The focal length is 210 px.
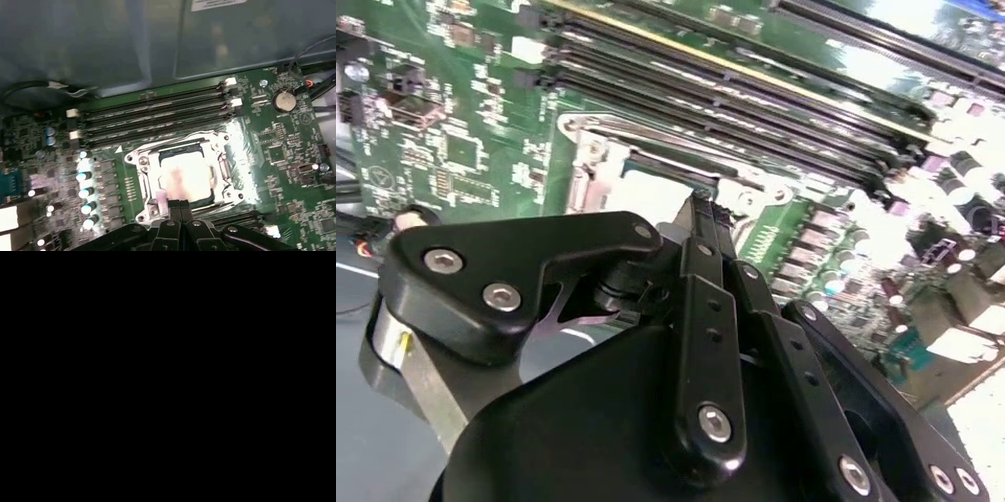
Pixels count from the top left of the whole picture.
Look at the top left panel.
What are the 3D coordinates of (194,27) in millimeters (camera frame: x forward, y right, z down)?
(124, 16, -60)

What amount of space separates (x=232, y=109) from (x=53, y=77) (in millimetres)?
153

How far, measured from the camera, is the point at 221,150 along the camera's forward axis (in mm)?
195

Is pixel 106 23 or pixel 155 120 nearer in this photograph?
pixel 106 23

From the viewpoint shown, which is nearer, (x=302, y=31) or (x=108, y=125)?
(x=302, y=31)

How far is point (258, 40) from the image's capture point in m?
0.160

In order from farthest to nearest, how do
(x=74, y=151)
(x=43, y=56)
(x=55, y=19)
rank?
1. (x=74, y=151)
2. (x=43, y=56)
3. (x=55, y=19)

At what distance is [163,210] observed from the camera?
18.3 cm

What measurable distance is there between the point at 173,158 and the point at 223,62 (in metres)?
0.098

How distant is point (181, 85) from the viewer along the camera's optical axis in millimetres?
207

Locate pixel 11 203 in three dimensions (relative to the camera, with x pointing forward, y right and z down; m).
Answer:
(0.173, -0.130, 0.064)

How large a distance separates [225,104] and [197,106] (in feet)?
0.086

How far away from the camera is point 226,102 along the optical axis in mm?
200

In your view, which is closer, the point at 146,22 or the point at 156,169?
the point at 146,22

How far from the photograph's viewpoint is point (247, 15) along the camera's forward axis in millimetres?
124

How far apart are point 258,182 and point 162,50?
5.86 inches

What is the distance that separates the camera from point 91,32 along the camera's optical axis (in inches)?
4.37

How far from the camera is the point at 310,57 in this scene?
21.6cm

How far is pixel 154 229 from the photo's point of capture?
0.348 ft

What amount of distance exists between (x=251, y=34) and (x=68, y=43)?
0.121 metres

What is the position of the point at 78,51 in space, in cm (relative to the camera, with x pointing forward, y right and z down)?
(12.6, -5.4, -4.7)

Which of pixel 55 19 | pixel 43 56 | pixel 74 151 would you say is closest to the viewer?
pixel 55 19

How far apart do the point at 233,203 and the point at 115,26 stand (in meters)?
0.173
